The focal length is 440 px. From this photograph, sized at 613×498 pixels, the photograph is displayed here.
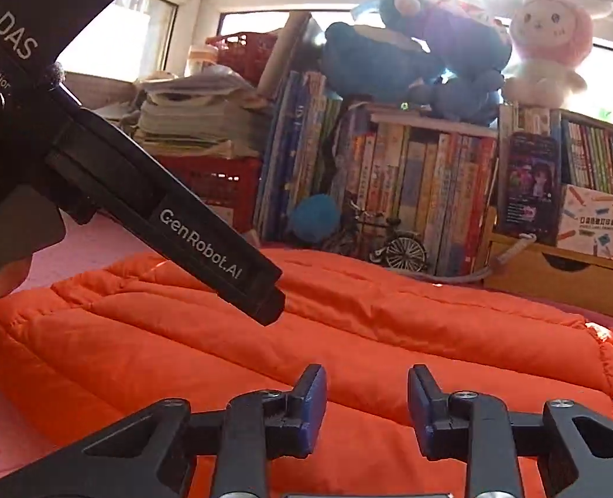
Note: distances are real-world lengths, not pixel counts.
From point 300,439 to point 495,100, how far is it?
69.2 centimetres

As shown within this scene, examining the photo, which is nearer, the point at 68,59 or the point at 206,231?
the point at 206,231

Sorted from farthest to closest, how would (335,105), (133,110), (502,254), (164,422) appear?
1. (133,110)
2. (335,105)
3. (502,254)
4. (164,422)

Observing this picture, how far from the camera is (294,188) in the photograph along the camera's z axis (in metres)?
0.695

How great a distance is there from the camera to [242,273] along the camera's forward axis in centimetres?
13.4

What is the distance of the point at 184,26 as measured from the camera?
0.956m

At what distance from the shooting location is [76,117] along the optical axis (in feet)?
0.350

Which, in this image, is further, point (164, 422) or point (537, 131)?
point (537, 131)

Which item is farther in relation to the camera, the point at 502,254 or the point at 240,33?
the point at 240,33

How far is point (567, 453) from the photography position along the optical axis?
0.199ft

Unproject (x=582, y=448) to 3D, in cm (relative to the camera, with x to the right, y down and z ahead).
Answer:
(4.7, 3.5, 6.0)

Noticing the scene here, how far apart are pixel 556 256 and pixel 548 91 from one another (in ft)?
0.865

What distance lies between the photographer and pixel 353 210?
0.685 m

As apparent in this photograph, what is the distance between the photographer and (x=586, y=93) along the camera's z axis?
0.572m

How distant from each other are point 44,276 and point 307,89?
0.465 metres

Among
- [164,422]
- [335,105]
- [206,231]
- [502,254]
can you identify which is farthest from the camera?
[335,105]

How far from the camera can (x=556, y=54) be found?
58.6cm

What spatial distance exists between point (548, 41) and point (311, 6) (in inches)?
20.04

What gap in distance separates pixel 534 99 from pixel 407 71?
209 millimetres

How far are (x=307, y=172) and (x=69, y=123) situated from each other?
0.594 m

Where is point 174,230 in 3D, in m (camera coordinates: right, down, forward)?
(-0.037, -0.005, 0.119)

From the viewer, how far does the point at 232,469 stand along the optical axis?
0.064m

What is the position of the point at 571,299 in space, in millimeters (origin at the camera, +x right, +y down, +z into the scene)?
(378, 71, 545)
